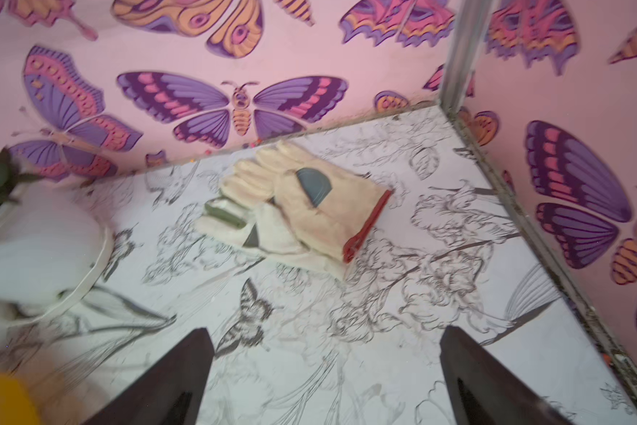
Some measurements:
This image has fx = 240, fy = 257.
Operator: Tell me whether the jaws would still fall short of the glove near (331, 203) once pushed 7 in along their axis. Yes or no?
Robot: Yes
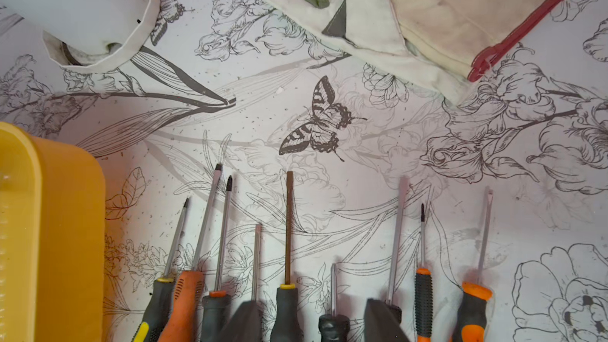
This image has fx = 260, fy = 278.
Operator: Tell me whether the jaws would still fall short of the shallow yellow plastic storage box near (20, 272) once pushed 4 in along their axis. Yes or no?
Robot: Yes
